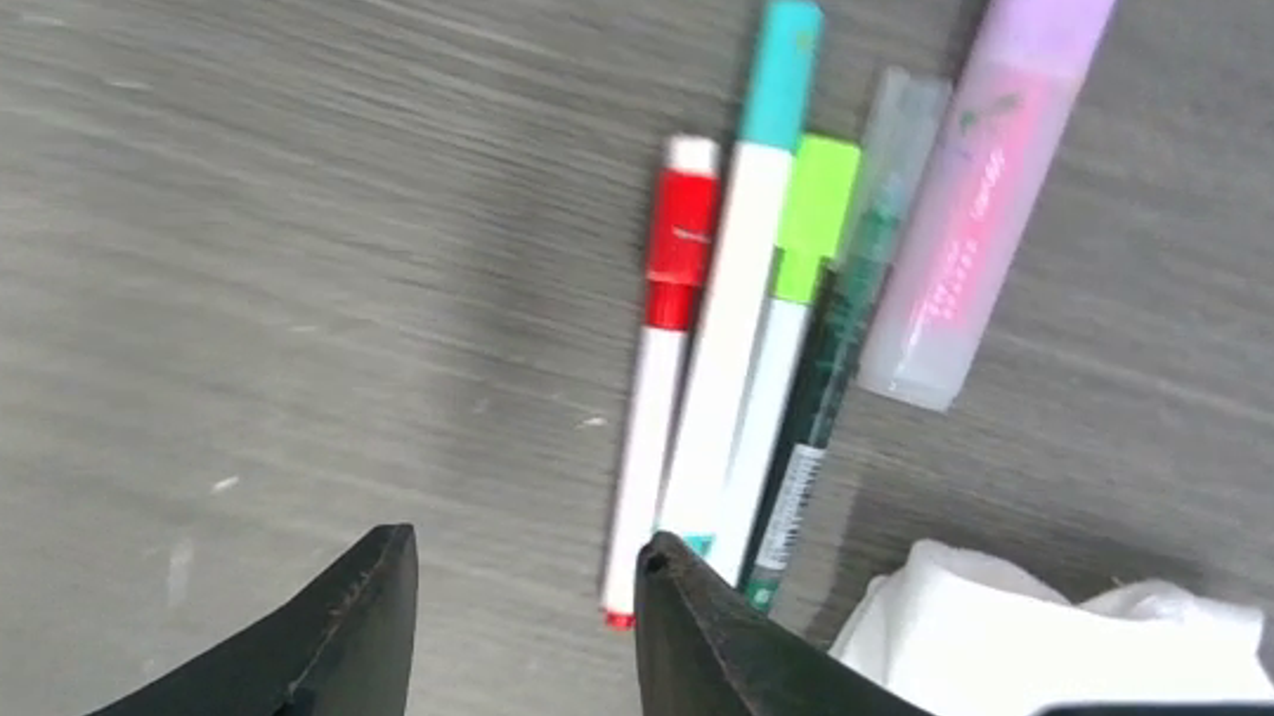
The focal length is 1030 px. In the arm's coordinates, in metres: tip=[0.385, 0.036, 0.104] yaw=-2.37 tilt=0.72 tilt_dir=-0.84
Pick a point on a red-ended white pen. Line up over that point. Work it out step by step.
Red-ended white pen: pixel (686, 194)
Where the gripper would land: (510, 445)
Gap right in the picture ≈ 0.037 m
Gap up in the picture ≈ 0.056 m
Picture right, in the arm's axes = (cos(yaw), sin(yaw)) = (cos(-2.37), sin(-2.37)) = (-0.717, -0.697)
Picture up, in the arm's axes = (-sin(yaw), cos(yaw)) = (0.697, -0.717)
Move = gap right · picture right + gap up · picture up = 0.037 · (-0.717, -0.697) + 0.056 · (0.697, -0.717) = (0.013, -0.066) m
Goal = tip + move = (0.385, 0.036) + (0.013, -0.066) = (0.398, -0.030) m
Length of the move = √(0.013² + (-0.066)²) = 0.067 m
Lined up before moving (within 0.02 m)? 0.067 ≥ 0.02, so no
